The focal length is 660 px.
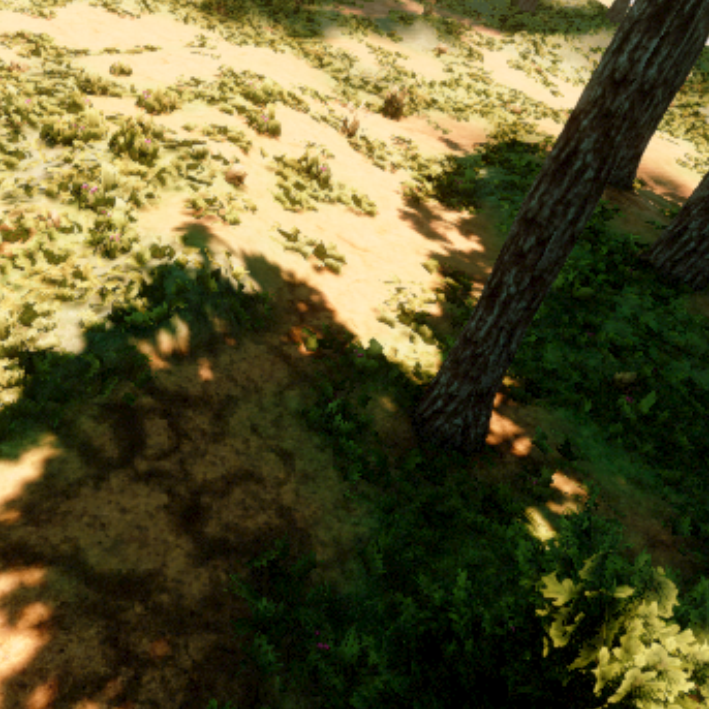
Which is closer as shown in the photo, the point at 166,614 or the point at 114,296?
the point at 166,614

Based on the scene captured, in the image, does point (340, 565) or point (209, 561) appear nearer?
point (209, 561)

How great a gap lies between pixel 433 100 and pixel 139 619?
16062mm

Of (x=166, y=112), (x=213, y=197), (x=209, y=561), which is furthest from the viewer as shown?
(x=166, y=112)

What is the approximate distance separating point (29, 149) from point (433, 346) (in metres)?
7.05

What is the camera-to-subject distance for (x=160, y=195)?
367 inches

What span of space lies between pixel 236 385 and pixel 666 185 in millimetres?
15077

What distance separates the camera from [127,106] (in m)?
11.8

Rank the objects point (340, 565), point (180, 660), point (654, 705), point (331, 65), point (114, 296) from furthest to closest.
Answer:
point (331, 65) > point (114, 296) > point (340, 565) > point (180, 660) > point (654, 705)

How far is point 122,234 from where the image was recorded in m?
8.31

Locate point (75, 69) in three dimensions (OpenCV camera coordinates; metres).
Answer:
(-5.60, -5.74, 12.49)

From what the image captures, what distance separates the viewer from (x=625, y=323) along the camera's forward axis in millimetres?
10419

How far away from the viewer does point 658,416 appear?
839cm

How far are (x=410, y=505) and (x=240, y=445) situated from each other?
1.77m

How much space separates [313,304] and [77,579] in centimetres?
478

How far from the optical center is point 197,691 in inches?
194

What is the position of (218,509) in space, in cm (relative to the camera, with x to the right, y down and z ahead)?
(-124, 136, 607)

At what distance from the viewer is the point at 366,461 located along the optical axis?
7.01m

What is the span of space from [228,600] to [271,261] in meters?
4.90

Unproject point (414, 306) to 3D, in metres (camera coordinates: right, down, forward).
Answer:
(0.86, -0.74, 9.71)

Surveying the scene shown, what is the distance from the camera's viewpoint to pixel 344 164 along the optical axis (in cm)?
1277

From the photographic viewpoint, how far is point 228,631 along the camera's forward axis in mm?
5309
